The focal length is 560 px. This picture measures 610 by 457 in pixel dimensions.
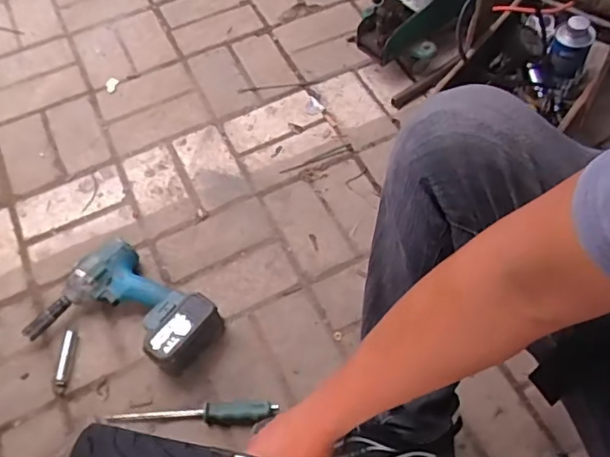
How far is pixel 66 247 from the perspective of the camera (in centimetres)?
96.4

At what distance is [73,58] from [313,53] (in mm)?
501

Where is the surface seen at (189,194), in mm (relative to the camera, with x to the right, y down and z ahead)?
(-203, -61, 1004)

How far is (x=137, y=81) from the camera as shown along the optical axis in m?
1.150

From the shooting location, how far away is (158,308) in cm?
83.4

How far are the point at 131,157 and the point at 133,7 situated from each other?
0.416 m

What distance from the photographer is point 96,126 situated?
43.23 inches

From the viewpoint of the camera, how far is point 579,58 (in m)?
0.939

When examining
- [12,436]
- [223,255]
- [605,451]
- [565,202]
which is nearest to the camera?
[565,202]

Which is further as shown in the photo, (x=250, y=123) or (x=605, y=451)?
(x=250, y=123)

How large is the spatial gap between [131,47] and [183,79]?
162 millimetres

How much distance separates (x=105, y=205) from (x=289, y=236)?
1.091 ft

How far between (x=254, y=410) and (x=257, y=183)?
407 millimetres

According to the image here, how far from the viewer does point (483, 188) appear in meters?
0.471

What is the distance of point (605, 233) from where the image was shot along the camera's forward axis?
310 mm

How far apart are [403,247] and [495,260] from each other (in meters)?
0.180

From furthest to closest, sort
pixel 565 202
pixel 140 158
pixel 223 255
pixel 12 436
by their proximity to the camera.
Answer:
pixel 140 158 > pixel 223 255 > pixel 12 436 > pixel 565 202

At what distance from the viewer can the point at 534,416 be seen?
30.14 inches

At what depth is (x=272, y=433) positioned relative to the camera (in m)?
0.515

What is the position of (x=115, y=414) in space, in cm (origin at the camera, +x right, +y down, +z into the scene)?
(-27.1, 26.7, 81.6)

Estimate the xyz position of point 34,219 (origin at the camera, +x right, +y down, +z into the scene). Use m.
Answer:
(-0.471, -0.016, 1.000)

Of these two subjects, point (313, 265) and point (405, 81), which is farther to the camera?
point (405, 81)

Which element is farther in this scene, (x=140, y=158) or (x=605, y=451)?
(x=140, y=158)
